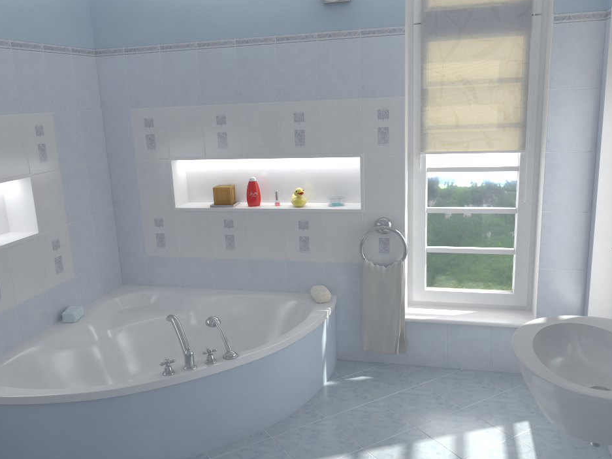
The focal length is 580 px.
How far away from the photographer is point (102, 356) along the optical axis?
3381 millimetres

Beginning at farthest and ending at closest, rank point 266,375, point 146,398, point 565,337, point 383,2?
1. point 383,2
2. point 266,375
3. point 146,398
4. point 565,337

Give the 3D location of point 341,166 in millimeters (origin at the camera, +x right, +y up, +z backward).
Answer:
(225, 400, -3704)

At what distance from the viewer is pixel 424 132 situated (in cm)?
351

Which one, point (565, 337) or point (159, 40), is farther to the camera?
point (159, 40)

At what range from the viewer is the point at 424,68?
3.43 metres

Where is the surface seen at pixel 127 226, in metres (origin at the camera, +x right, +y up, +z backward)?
(-1.23, 0.02, -3.97)

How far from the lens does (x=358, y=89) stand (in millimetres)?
3380

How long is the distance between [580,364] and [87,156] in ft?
9.89

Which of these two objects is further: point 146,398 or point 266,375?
point 266,375

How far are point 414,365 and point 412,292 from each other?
1.54 ft

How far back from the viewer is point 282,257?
374cm

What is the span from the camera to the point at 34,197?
3.21m

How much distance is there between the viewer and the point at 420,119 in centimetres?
350

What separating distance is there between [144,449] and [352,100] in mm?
2183

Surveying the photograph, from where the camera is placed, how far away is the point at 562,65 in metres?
3.09

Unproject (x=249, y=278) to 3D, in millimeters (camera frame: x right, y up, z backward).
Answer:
(-377, -325, -3833)

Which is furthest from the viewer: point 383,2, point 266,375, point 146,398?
point 383,2

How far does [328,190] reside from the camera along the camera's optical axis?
376cm

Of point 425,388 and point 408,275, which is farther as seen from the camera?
point 408,275

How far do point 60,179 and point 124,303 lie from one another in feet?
3.07

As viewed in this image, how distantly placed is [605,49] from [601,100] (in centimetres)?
25

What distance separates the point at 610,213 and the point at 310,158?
68.8 inches
